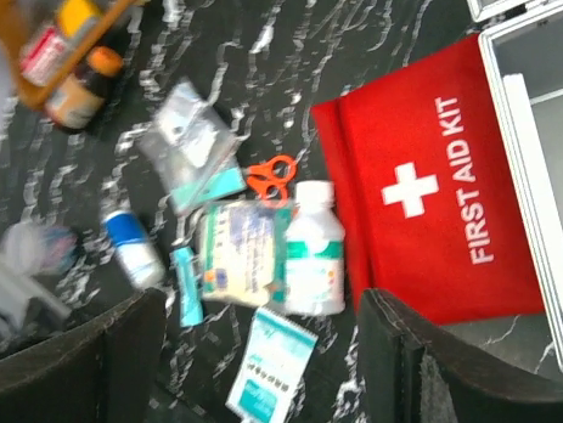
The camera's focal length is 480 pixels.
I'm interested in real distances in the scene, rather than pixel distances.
**Question:** How much distance lies between point (x=41, y=274) and point (x=449, y=381), point to point?
**Answer:** About 55.4 centimeters.

**Question:** What distance is point (x=325, y=71) from the camera at?
**Answer:** Close to 40.5 centimeters.

**Question:** Camera distance of point (x=41, y=274)?
**Answer:** 53.8 centimeters, roughly.

**Question:** What distance is point (x=44, y=384) from the camera at?
**Answer:** It's 7.3 centimeters away.

**Question:** Given point (x=496, y=351) and point (x=449, y=381), return the one closer to the camera.
**Answer:** Point (x=449, y=381) is the nearer one.

**Question:** Give the depth of point (x=519, y=376) relative to the camera.
**Answer:** About 7.4 centimeters.

**Question:** Is it more than 100 centimeters from the camera to point (x=248, y=162)?
**Answer:** No

